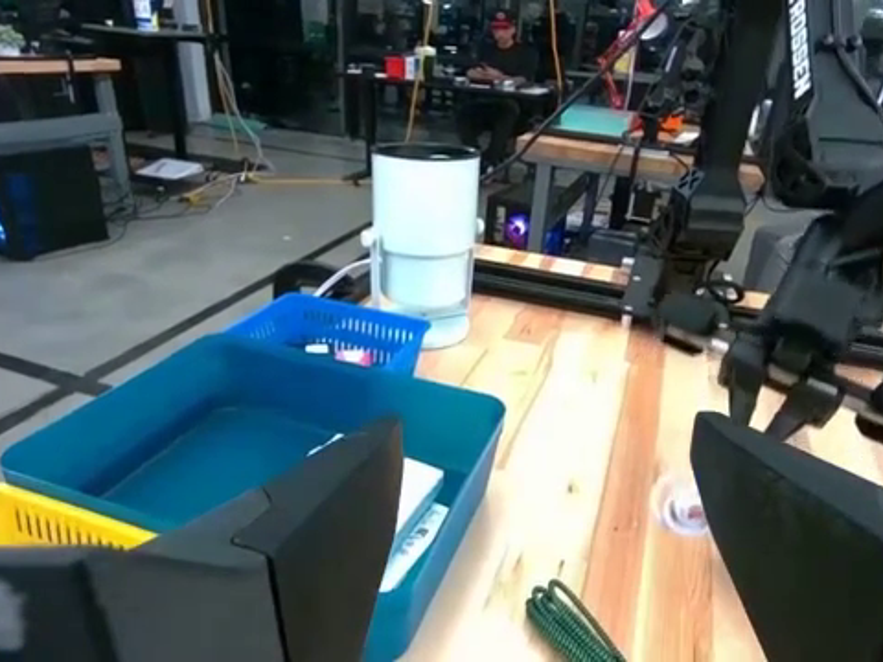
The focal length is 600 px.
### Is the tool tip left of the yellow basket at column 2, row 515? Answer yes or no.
no

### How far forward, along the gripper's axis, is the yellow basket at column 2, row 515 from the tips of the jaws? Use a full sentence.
Counting only the direction the gripper points, the yellow basket at column 2, row 515 is ahead of the jaw tips by 168 mm.

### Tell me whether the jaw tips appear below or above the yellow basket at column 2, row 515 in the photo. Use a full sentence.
In the photo, the jaw tips are above the yellow basket at column 2, row 515.

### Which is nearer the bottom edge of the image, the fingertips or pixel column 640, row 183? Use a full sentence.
The fingertips are closer to the bottom edge than pixel column 640, row 183.

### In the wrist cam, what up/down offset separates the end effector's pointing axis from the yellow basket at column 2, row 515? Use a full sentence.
To line the gripper up with the yellow basket at column 2, row 515 in its own frame, it must move 143 mm down.

